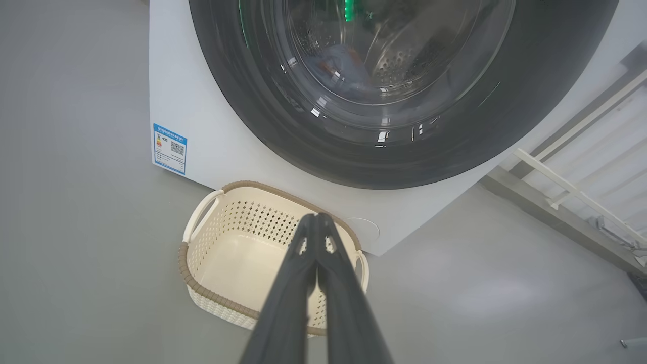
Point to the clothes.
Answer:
(343,63)

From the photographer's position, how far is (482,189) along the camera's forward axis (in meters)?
1.281

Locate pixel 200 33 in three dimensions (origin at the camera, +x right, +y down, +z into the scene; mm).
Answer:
(-158, -186, 311)

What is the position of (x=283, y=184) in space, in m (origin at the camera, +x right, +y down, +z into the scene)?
(-0.081, 0.016, 0.500)

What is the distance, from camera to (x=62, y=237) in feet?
1.243

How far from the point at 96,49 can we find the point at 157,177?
0.458 meters

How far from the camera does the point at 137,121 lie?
591mm

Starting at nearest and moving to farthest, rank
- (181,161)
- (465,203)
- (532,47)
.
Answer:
(532,47), (181,161), (465,203)

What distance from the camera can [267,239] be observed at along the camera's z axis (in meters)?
0.533

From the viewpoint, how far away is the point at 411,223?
52.7cm

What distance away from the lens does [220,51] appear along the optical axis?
322mm

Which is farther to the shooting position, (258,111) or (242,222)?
(242,222)

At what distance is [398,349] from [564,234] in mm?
1482

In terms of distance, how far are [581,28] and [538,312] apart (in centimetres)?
90.5

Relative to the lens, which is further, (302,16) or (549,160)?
(549,160)

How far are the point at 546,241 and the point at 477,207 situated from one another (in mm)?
435

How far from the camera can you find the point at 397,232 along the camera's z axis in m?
0.552

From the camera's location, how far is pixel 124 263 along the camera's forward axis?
1.302 feet
